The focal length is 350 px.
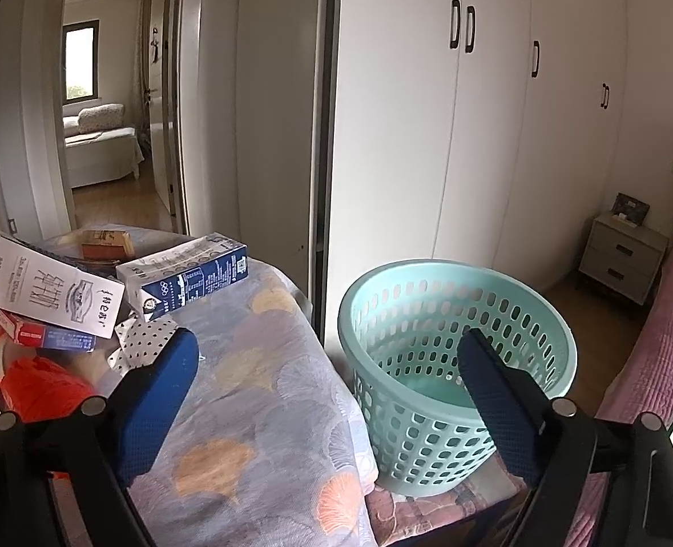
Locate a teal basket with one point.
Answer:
(452,362)

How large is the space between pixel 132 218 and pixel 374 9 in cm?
251.9

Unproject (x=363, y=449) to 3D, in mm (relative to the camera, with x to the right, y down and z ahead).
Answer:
(25, 165, 299)

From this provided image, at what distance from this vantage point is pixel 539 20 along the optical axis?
0.77 m

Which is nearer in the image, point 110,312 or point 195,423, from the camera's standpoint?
point 195,423

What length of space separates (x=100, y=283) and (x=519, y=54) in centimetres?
112.9

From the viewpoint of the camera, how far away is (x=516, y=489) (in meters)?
0.40

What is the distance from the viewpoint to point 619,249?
1.48 metres

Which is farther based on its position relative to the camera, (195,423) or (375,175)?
(375,175)

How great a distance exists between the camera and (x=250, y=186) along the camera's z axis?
104.8cm

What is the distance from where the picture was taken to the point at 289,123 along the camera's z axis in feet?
2.32

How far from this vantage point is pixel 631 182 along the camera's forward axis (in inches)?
61.45

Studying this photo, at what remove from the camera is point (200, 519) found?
157mm

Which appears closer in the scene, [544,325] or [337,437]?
[337,437]

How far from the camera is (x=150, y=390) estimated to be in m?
0.08

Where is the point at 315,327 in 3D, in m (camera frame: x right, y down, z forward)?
(-0.050, 0.132, 0.856)

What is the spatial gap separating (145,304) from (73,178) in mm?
3695

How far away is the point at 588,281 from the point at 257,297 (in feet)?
6.92
